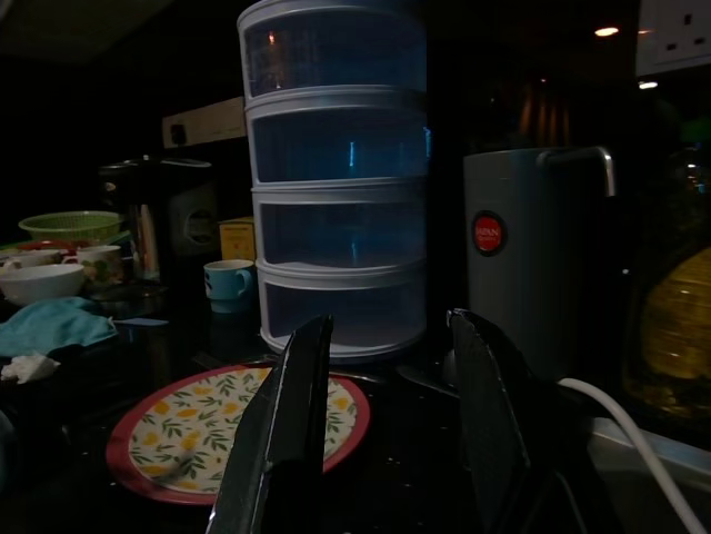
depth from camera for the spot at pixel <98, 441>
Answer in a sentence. Judging by eye, the spot at pixel <98, 441> is 39.0 cm from the camera.
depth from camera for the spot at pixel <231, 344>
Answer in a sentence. The camera sees the spot at pixel <231, 344> at a depth of 61.0 cm.
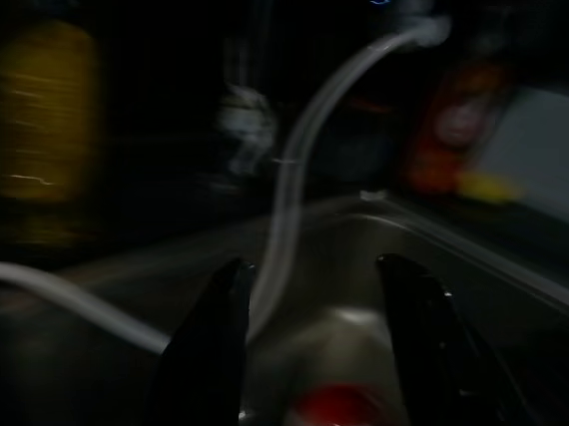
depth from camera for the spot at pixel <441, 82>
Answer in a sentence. Judging by eye, the spot at pixel <441, 82> is 55.9 cm from the camera.
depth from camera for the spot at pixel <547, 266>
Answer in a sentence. The camera sees the spot at pixel <547, 266> at a depth of 50.8 cm.
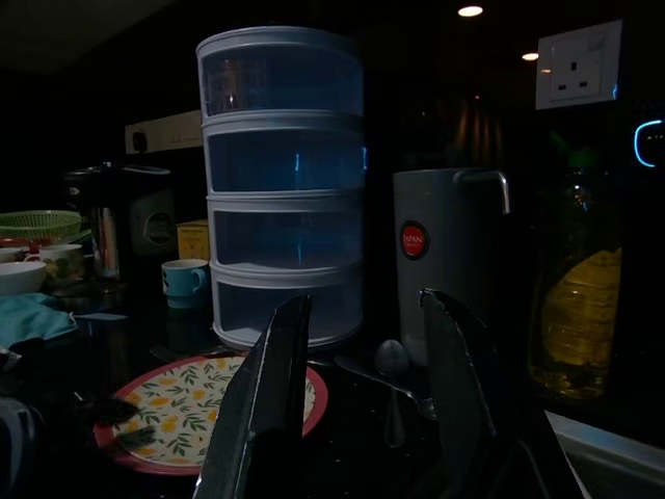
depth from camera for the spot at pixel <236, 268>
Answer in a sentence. Judging by eye, the spot at pixel <236, 268> is 56.5 cm from the camera.
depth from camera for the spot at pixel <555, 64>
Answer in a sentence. The camera sees the spot at pixel <555, 64> at a depth of 47.9 cm.
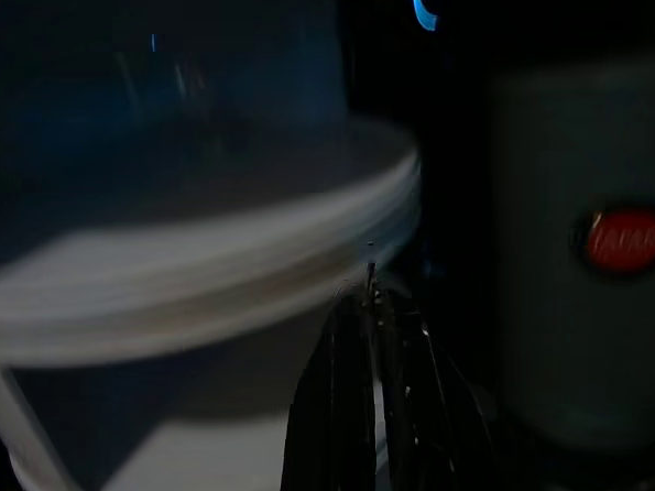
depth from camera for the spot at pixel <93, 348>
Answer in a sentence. Judging by eye, the spot at pixel <93, 348> is 14.7 cm from the camera.
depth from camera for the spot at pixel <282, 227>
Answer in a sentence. The camera sees the spot at pixel <282, 227> at a depth of 16.4 cm.
